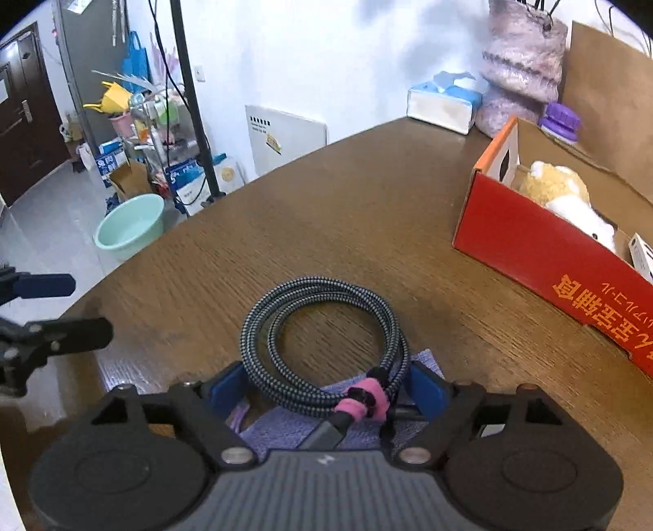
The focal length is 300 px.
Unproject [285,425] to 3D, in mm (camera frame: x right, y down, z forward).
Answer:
(-22, 66, 143)

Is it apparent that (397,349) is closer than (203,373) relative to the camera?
Yes

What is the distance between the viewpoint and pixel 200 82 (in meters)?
1.055

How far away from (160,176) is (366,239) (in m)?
1.615

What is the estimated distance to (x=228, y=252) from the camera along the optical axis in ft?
0.749

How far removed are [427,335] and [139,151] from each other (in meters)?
1.973

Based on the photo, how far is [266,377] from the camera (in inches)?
5.04

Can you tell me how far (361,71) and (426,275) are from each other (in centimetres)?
62.7

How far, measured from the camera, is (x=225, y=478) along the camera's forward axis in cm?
4.7

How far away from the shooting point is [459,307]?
191 millimetres

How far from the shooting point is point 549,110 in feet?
0.903

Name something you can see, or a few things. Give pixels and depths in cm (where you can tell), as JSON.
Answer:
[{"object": "purple cloth", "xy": [286, 429], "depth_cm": 14.2}, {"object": "plush toy", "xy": [559, 188], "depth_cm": 20.2}, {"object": "coiled braided cable", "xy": [318, 288]}, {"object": "wooden table", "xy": [367, 204], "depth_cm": 26.1}, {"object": "orange cardboard box", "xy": [531, 245], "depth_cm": 17.1}, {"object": "pink strap", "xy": [379, 397], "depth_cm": 11.8}]

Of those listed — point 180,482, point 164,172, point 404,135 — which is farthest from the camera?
point 164,172

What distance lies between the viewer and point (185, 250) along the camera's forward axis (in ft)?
0.758

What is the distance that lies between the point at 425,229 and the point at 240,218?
159 millimetres

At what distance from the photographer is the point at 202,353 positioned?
0.571ft

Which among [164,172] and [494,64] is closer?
[494,64]

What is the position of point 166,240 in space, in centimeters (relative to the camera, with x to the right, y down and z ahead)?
(-14.4, -4.8, 24.1)
